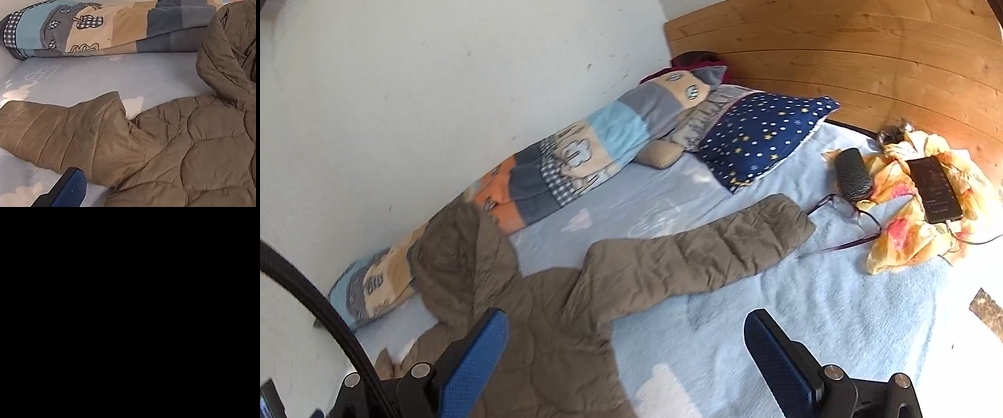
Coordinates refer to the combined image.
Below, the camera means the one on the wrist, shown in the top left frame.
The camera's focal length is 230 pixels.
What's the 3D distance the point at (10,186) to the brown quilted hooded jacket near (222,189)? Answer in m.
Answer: 0.357 m.
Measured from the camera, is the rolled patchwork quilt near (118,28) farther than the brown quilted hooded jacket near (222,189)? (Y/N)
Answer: Y.
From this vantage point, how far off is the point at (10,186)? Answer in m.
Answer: 0.364 m.
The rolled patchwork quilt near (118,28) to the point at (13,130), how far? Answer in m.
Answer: 0.457 m.
